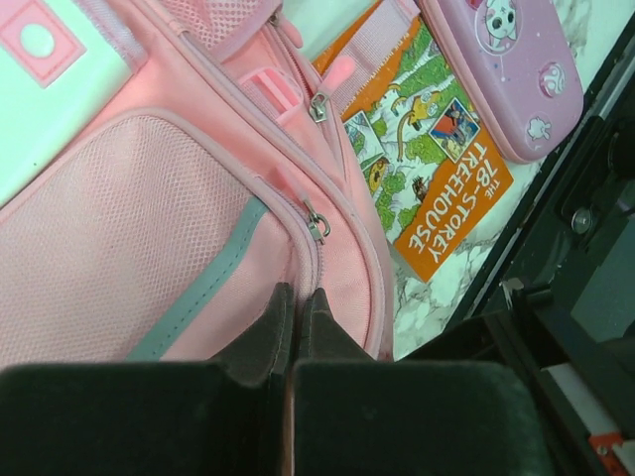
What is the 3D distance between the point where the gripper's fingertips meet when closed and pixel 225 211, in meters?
0.045

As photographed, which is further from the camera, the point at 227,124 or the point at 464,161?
the point at 464,161

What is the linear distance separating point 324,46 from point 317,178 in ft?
0.552

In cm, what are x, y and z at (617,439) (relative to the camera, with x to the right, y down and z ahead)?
(7.6, 5.0, 9.8)

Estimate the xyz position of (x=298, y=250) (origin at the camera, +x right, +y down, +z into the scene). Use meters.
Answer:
(-0.008, 0.003, 0.144)

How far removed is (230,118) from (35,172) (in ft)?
0.298

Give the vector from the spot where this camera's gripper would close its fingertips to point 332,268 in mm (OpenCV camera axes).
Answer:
(11, -9, 6)

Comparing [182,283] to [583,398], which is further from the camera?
[182,283]

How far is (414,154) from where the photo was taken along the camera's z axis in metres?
0.309

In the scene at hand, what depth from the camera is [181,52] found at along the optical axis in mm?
162

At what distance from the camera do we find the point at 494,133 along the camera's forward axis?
33.0 cm

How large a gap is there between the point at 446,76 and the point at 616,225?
1.014ft

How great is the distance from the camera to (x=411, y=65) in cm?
29.4

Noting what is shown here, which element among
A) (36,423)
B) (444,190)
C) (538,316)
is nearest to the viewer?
(36,423)

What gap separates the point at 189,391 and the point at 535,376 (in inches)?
5.09

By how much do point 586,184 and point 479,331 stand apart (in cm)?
33.7

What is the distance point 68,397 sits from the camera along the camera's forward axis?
0.104ft

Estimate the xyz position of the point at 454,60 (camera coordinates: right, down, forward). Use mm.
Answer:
(107, -144, 304)

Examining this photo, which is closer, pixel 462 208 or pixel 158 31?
pixel 158 31

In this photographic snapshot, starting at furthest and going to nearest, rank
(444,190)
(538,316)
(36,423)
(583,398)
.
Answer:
1. (444,190)
2. (538,316)
3. (583,398)
4. (36,423)

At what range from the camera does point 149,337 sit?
0.154 meters

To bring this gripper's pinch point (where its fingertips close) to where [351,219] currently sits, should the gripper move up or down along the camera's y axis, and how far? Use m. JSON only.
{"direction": "up", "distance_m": 0.028}

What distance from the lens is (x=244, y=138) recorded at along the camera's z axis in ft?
0.543

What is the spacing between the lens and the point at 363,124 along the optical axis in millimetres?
288

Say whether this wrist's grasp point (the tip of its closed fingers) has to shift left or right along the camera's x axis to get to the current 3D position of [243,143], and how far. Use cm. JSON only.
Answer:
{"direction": "left", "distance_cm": 2.6}

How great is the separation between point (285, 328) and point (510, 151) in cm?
31.3

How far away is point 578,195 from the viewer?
0.415 meters
